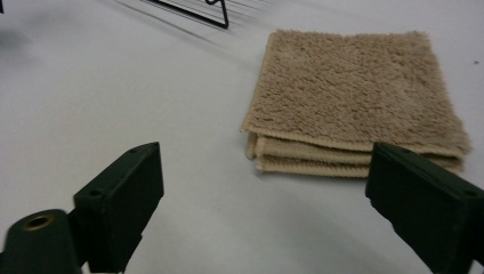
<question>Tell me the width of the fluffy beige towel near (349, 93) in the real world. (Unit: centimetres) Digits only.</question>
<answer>12.5</answer>
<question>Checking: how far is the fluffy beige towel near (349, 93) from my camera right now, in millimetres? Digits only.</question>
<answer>172</answer>
